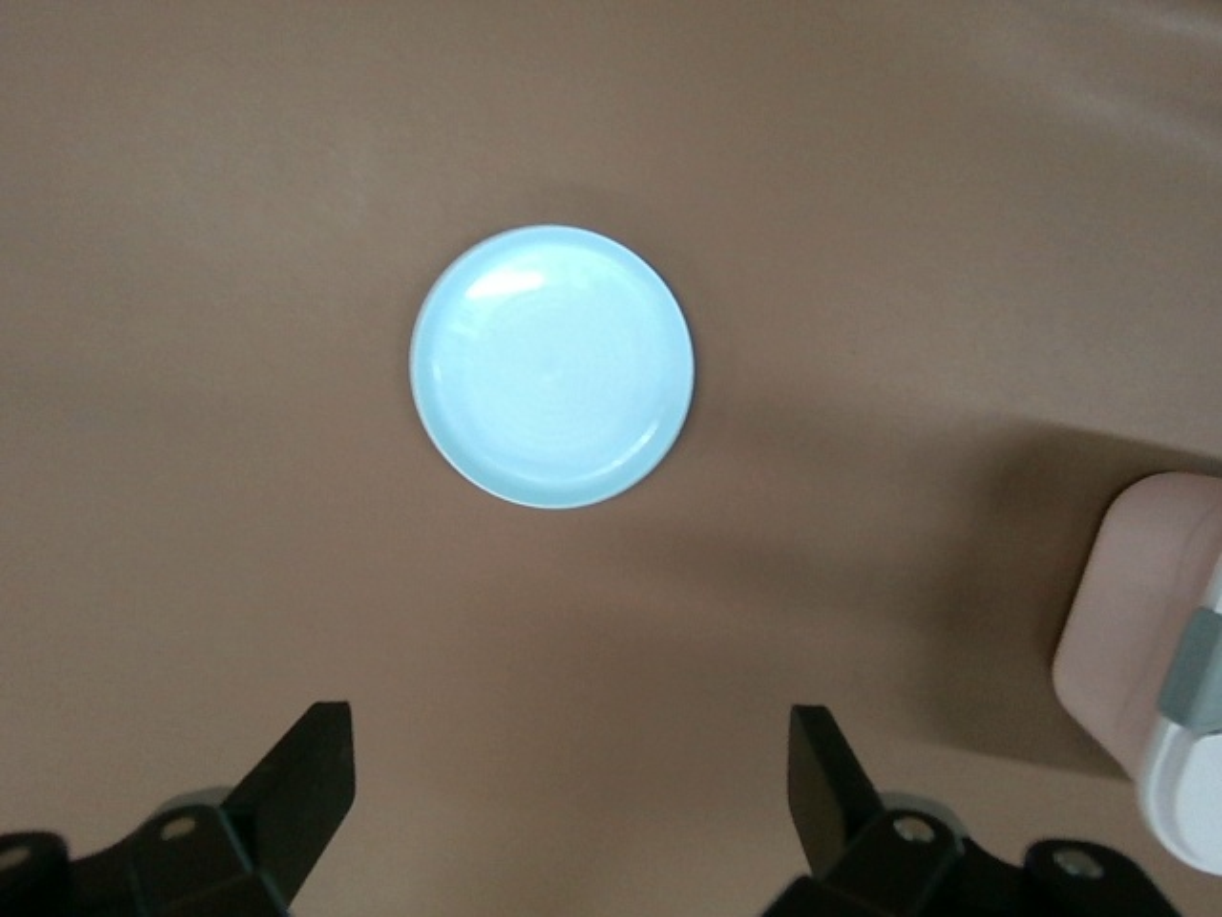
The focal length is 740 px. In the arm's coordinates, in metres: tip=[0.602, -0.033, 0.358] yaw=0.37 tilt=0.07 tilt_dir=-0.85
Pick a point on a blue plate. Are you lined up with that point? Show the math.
Blue plate: at (550, 365)
Spot straight below the gripper: (589, 477)
Error right in the image ≈ -0.025 m
Error up in the image ≈ 0.077 m
Image right, in the arm's axes = (cos(yaw), sin(yaw)) = (cos(0.37), sin(0.37)) = (0.932, 0.362)
Image up, in the arm's axes = (-sin(yaw), cos(yaw)) = (-0.362, 0.932)
Move = error right × image right + error up × image up = -0.025 × (0.932, 0.362) + 0.077 × (-0.362, 0.932) = (-0.051, 0.063) m
Target = tip + move = (0.602, -0.033) + (-0.051, 0.063) = (0.551, 0.030) m
Distance to move = √((-0.051)² + 0.063²) = 0.081 m
Lined up (within 0.02 m)? 0.081 ≥ 0.02, so no
